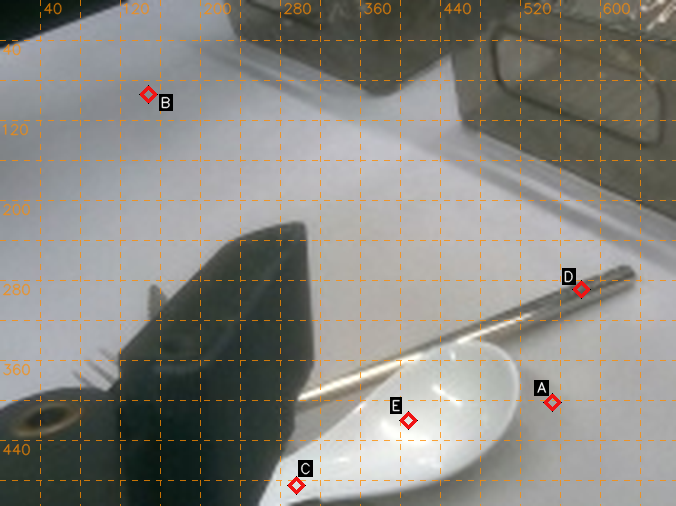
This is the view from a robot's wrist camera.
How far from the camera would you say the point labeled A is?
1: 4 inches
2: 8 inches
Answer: 2
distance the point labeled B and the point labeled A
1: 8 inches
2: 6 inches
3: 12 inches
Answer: 3
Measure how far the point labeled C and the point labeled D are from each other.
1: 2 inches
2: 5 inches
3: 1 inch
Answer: 2
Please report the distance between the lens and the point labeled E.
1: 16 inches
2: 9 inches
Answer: 2
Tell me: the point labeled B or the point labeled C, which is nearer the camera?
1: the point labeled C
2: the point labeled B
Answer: 1
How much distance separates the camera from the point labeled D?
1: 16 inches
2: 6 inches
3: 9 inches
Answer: 3
